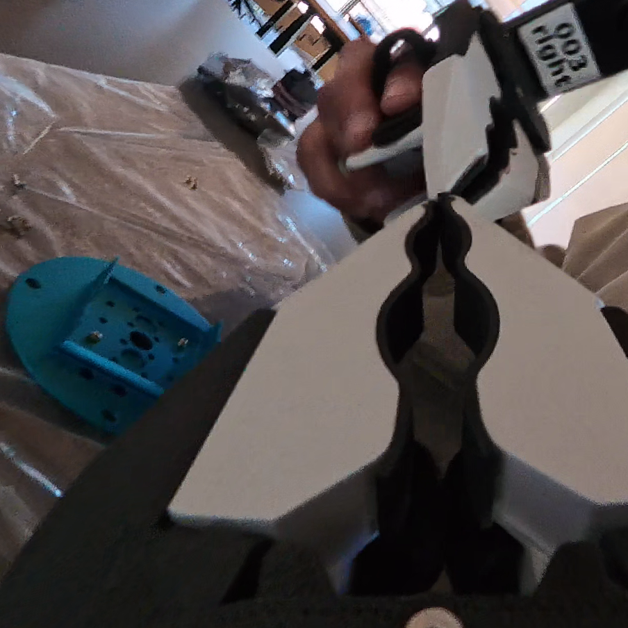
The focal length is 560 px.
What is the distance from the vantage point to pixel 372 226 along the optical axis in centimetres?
27.3

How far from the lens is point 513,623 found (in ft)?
0.17

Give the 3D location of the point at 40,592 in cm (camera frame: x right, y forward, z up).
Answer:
(-2.5, 6.9, -2.7)

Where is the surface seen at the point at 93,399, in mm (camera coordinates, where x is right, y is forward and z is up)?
(-58, 183, -22)

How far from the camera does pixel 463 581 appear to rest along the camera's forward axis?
0.26 metres

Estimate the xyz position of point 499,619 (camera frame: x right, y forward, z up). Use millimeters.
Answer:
(18, 52, -28)

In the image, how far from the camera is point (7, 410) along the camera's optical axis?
0.557ft

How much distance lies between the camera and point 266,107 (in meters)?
0.45

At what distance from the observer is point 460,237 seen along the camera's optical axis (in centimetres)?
11.4

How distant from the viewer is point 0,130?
23.8cm

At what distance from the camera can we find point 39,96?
0.27m

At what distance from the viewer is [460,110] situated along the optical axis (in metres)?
0.17
